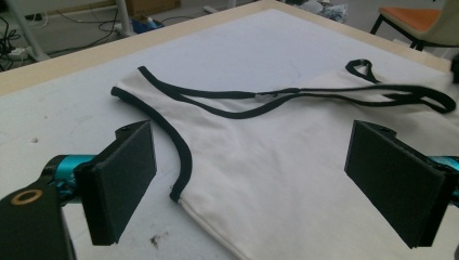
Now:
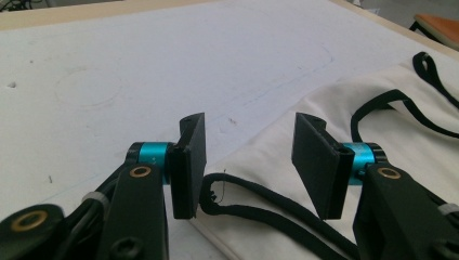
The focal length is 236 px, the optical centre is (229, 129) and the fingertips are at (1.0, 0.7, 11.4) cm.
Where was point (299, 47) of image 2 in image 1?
[270, 67]
